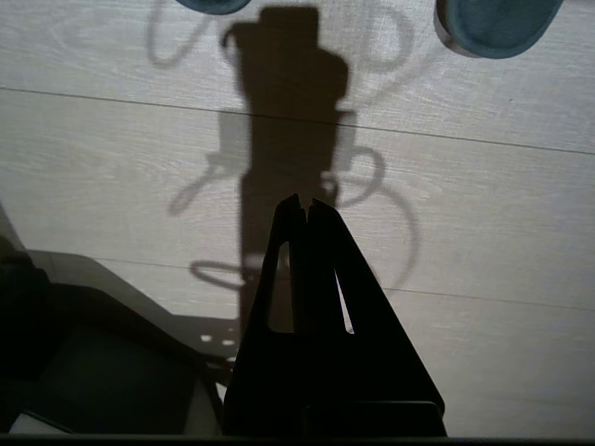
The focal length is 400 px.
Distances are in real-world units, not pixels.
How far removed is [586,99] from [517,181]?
0.287 feet

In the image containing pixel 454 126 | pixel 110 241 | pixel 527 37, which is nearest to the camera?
pixel 527 37

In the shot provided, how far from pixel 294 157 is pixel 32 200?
28.6 centimetres

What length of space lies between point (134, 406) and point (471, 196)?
0.418 metres

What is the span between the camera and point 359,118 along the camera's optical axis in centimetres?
36.4

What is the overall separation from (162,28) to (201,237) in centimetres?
21.5

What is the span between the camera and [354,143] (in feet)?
1.242

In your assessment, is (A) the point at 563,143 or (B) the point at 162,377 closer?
(A) the point at 563,143

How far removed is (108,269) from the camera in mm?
468

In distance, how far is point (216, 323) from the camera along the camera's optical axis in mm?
524

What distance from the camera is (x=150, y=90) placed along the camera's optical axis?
0.346m

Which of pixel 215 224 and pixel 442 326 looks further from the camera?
pixel 442 326

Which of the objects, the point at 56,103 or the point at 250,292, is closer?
the point at 56,103

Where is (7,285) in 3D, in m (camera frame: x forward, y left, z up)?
(0.409, 0.313, -0.068)

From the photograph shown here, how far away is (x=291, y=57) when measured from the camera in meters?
0.333

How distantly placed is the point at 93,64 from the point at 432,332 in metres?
0.492

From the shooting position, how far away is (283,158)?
15.23 inches

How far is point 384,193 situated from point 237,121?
163 mm

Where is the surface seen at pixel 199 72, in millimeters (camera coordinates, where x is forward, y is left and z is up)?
(338, 85, 130)

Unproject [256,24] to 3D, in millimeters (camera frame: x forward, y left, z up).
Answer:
(318, 34, 160)

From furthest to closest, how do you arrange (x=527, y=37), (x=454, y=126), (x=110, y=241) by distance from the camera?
(x=110, y=241) > (x=454, y=126) > (x=527, y=37)

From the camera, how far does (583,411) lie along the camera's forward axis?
632 millimetres

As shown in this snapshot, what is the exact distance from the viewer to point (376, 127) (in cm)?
37.0
